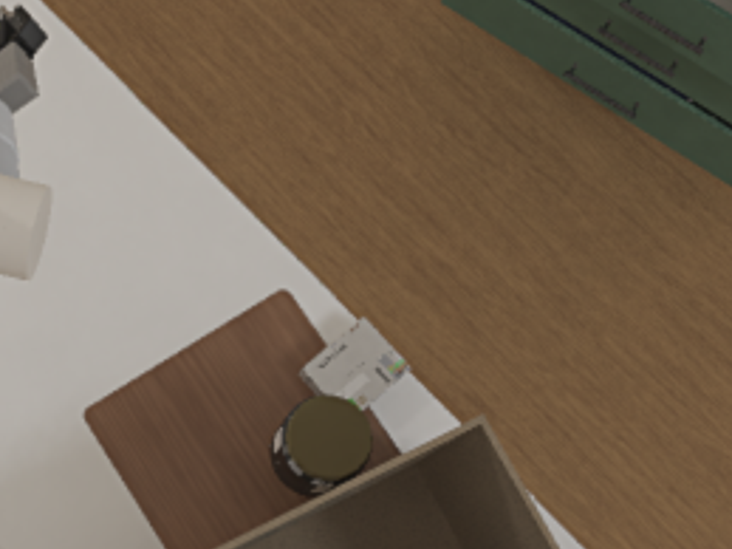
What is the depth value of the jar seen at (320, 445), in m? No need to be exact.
approx. 1.05 metres
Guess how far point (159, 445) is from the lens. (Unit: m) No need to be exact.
approx. 1.13 metres
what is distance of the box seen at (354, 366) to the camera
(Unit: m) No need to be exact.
approx. 1.17 metres
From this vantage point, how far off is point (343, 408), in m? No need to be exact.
approx. 1.07 metres
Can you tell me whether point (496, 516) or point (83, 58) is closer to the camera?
point (496, 516)
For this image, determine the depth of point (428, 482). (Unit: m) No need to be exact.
approx. 1.16 metres
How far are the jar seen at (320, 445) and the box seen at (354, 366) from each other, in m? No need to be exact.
approx. 0.14 metres
